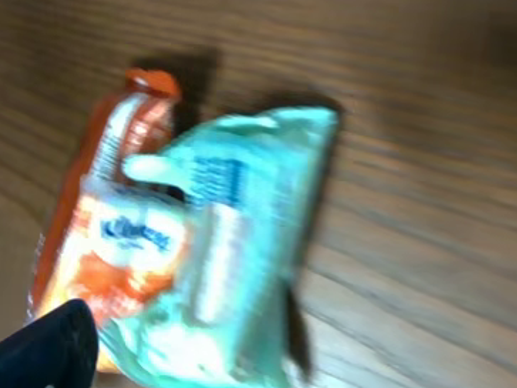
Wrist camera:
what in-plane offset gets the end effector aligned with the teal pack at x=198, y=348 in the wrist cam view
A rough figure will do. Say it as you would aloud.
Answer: Left: four centimetres, then down: six centimetres
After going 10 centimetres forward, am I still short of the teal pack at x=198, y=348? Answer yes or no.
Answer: No
